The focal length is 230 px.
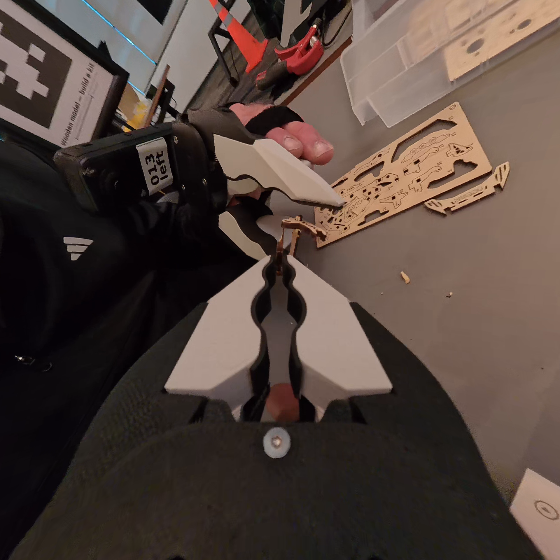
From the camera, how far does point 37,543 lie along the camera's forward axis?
0.04 metres

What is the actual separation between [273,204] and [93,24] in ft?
19.08

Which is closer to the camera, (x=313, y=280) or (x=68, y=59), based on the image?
(x=313, y=280)

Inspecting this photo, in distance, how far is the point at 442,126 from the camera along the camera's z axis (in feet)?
0.75

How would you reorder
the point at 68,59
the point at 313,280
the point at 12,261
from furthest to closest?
the point at 68,59
the point at 12,261
the point at 313,280

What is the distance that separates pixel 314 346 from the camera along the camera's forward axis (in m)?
0.08

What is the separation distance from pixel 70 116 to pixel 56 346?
58.4 centimetres

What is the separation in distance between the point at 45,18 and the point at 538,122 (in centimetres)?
79.4

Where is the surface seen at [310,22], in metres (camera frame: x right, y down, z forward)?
(0.058, -0.495, 0.451)

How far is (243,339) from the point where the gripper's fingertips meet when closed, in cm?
8.3

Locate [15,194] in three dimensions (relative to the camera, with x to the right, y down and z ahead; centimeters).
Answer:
(-26.0, -8.4, 23.1)

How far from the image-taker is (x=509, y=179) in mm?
176

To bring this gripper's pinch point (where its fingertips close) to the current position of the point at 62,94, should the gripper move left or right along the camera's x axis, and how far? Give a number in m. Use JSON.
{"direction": "left", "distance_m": 0.466}

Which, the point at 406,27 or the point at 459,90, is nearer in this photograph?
the point at 406,27

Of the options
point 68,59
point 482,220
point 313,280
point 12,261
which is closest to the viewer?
point 313,280

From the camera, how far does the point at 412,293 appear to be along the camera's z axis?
0.652ft

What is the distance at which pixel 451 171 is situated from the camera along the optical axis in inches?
8.02

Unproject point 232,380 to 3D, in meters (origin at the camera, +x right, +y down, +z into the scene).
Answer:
(-0.013, 0.028, 0.066)

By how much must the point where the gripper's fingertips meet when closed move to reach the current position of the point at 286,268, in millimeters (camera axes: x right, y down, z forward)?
(3, 9, -30)

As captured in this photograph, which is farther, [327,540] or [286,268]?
[286,268]

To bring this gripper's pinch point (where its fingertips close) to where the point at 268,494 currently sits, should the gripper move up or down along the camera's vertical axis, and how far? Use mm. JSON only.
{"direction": "down", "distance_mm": 54}

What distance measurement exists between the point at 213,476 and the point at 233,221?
0.17m

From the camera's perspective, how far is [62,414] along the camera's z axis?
20.0cm

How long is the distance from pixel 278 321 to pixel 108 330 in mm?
187

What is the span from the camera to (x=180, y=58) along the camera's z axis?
3.77 m

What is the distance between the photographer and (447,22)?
7.13 inches

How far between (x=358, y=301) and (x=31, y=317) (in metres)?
0.30
